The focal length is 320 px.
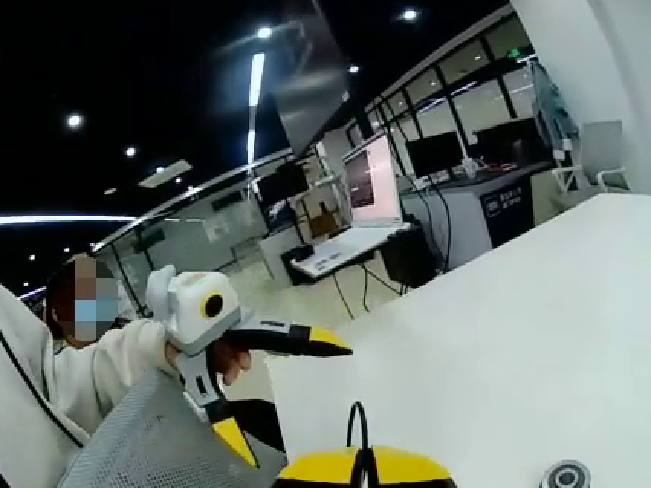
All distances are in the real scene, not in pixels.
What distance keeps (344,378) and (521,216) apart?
7.218 feet

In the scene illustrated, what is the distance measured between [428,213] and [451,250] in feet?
1.15

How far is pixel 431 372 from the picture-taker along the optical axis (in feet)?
1.25

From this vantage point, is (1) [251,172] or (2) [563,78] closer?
(2) [563,78]

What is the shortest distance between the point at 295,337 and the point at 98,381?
0.26 metres

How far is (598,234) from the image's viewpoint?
1.789ft

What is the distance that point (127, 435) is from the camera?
0.649 feet

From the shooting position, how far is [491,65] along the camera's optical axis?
3.09 m

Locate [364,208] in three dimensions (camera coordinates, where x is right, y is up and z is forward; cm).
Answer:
(11.3, 10.4, 94.3)

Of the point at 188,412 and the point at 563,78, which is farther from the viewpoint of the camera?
the point at 563,78

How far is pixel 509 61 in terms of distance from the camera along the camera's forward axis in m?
2.84

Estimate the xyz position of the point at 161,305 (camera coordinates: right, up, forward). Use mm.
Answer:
(-153, -51, 268)

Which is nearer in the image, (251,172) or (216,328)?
(216,328)

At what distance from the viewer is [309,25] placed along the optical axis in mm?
608

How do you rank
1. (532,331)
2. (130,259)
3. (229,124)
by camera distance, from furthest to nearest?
(130,259) → (229,124) → (532,331)

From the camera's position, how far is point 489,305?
18.90 inches

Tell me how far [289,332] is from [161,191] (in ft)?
17.95

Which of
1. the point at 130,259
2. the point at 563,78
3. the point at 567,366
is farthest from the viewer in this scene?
the point at 130,259

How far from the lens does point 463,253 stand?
2318 mm

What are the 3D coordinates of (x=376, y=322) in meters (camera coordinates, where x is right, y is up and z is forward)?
(0.097, -0.147, 0.596)

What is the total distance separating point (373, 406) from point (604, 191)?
1.99m

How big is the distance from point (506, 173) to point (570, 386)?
2108 millimetres

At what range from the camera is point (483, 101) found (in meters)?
3.47
